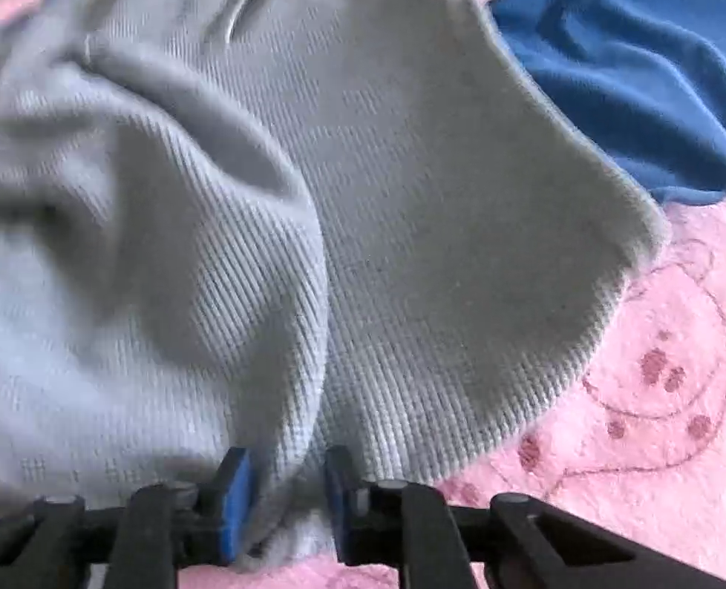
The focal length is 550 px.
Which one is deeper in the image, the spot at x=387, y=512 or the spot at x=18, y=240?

spot at x=18, y=240

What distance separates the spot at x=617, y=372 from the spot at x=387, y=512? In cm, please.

11.0

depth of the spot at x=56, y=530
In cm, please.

6.8

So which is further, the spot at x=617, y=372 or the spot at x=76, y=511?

spot at x=617, y=372

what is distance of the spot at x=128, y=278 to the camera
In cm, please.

19.7

